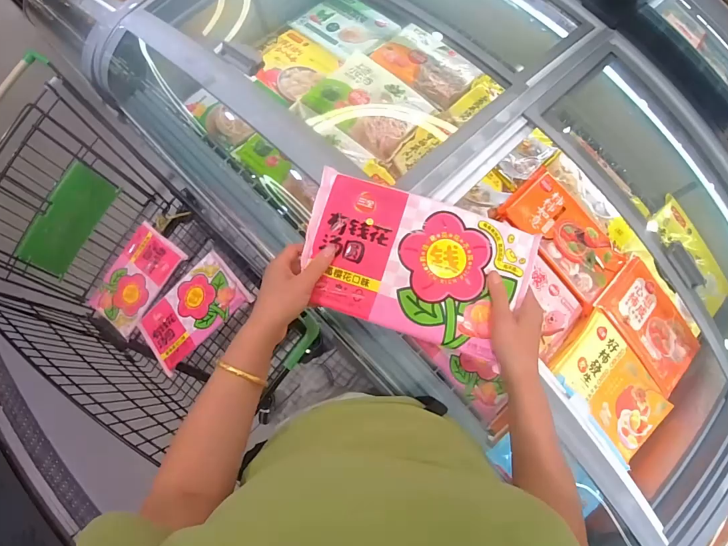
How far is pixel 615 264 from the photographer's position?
2.482 ft

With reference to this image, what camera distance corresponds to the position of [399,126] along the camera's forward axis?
84.1cm

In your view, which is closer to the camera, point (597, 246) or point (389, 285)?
point (389, 285)

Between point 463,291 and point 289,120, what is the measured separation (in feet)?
1.08

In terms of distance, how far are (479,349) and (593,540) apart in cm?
51.5

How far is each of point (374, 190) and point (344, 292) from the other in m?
0.13

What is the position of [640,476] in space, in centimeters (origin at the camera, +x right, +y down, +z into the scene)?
(57.0, 38.0, 60.5)

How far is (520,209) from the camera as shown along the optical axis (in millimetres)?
781

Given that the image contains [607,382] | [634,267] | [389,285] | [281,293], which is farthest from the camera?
[634,267]

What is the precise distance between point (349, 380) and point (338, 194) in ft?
3.23

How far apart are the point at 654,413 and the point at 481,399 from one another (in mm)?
385

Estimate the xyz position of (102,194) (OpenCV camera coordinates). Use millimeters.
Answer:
(-621, -211, 827)

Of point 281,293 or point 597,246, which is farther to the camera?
point 597,246

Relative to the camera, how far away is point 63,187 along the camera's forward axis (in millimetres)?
732

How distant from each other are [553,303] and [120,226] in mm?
1036

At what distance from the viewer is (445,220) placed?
1.571 feet

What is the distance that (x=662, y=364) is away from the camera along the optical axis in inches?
26.93

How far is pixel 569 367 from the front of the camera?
66.3 centimetres

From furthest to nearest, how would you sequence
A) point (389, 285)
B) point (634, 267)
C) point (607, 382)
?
point (634, 267), point (607, 382), point (389, 285)

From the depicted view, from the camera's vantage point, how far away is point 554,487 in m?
0.34

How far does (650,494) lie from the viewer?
0.55 meters

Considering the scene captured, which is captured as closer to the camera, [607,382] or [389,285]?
[389,285]

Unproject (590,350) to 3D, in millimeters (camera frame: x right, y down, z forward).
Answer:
(428, 130, 672)
